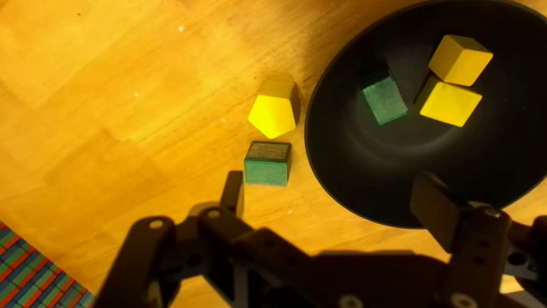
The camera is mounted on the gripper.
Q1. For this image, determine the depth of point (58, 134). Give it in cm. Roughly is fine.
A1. 35 cm.

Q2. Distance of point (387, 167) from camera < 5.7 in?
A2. No

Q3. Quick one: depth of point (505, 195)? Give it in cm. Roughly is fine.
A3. 23 cm from the camera.

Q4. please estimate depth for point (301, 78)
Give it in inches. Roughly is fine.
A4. Maybe 11 in.

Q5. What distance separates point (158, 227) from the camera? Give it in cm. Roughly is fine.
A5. I'd estimate 10 cm.

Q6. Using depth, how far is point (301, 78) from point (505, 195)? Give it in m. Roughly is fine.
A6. It comes to 0.18 m.

